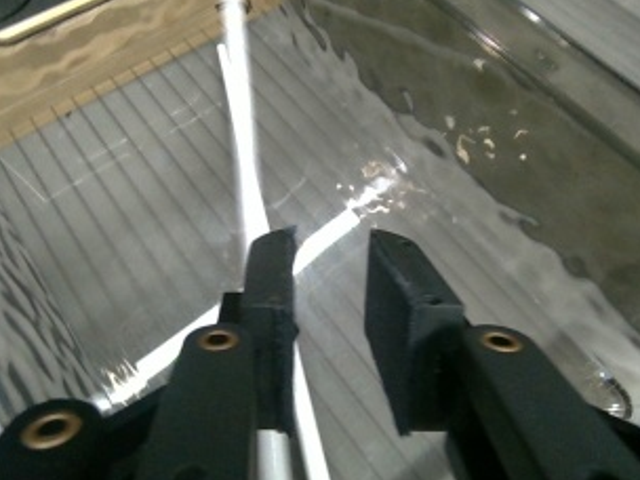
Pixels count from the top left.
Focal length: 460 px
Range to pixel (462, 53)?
15.2 centimetres.

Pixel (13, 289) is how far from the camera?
13.7 centimetres.

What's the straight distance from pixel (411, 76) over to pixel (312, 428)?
13.8 centimetres.

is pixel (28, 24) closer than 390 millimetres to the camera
Yes.

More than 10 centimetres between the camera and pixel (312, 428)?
Yes.

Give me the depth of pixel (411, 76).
18.3 centimetres.

